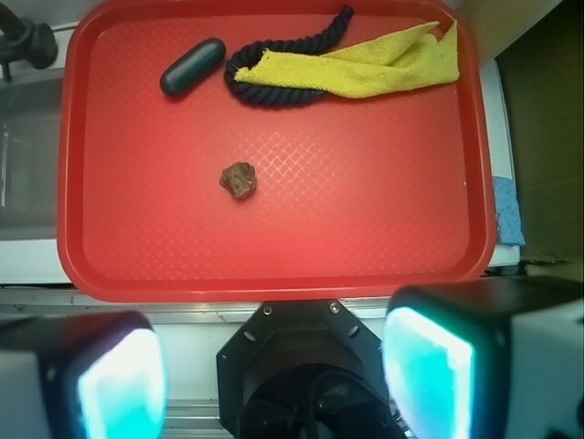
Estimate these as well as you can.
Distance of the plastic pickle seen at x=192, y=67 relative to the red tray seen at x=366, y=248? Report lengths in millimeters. roughly 238 millimeters
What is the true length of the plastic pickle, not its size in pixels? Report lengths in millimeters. roughly 74 millimeters
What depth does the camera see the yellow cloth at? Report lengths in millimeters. roughly 276 millimeters
